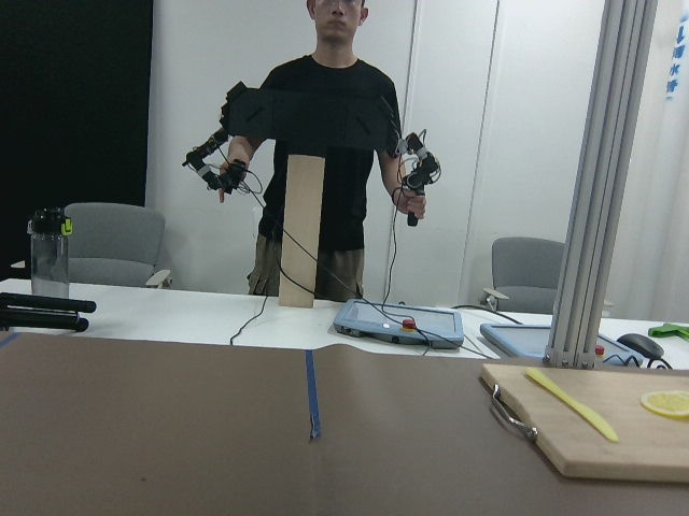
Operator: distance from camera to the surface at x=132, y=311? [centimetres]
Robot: 117.3 centimetres
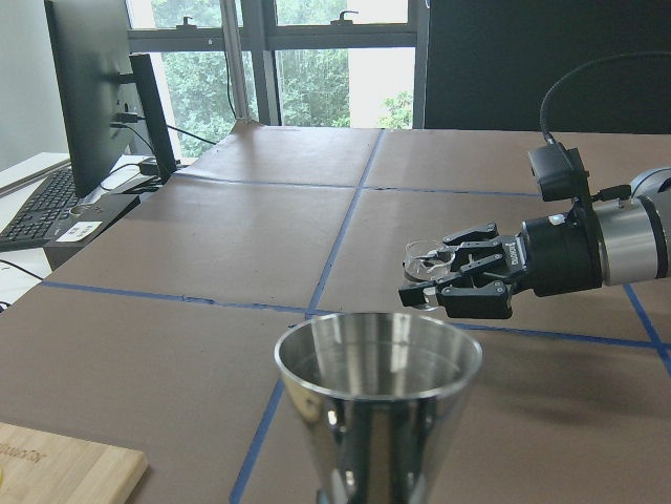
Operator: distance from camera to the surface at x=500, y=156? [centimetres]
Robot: 107.7 centimetres
